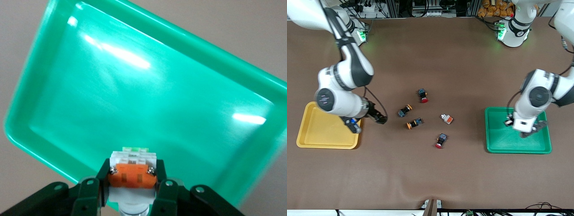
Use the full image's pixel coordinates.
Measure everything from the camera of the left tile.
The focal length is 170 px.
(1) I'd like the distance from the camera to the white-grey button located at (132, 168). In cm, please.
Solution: 12.9 centimetres
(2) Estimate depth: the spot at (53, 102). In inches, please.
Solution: 10.5 inches
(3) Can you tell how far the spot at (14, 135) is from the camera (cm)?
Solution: 26.3 centimetres
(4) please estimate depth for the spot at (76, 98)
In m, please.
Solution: 0.260 metres
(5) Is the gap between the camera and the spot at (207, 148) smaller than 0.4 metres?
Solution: yes
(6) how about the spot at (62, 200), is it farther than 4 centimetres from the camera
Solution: yes
